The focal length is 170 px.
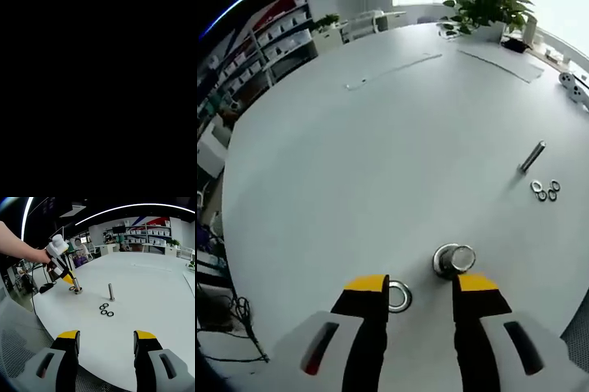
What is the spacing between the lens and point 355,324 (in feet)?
0.19

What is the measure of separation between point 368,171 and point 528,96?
0.39 m

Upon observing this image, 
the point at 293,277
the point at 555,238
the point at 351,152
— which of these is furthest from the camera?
the point at 351,152

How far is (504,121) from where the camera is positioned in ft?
0.75

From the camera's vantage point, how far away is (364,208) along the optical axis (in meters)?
0.21

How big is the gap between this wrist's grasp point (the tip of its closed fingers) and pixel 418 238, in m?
0.06

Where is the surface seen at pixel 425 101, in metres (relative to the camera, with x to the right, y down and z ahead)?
(0.053, -0.169, 0.272)

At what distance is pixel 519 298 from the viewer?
12.8 cm

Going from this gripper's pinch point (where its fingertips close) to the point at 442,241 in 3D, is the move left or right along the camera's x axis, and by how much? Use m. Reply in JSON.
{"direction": "right", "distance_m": 0.038}

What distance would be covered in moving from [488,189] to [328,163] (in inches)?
8.86

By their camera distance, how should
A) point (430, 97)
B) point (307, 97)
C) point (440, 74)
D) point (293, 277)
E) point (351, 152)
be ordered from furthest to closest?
point (307, 97) > point (440, 74) > point (430, 97) > point (351, 152) > point (293, 277)

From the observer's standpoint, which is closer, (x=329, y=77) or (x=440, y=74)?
(x=440, y=74)

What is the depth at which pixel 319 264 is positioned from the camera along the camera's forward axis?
188mm

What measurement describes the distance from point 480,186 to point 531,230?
0.287 feet

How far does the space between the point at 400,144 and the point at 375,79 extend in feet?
0.76

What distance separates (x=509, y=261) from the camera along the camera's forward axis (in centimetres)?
14.9

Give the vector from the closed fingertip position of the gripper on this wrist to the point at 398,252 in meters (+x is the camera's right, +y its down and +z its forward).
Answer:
(-0.010, 0.008, 0.056)

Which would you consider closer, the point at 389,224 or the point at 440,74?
the point at 389,224

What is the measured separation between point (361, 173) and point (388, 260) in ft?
0.38

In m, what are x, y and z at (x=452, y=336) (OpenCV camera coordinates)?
(0.056, 0.148, 0.130)

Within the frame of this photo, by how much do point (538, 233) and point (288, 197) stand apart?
356 millimetres

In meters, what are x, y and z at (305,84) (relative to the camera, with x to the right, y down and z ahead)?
(-0.298, -0.356, 0.425)

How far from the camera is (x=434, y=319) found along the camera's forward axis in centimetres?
14.2

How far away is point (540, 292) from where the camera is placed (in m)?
0.12

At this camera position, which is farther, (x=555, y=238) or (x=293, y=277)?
(x=293, y=277)

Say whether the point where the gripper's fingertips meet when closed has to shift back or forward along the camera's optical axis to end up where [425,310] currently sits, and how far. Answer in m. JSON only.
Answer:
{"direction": "forward", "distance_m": 0.026}

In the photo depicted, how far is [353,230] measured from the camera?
198mm
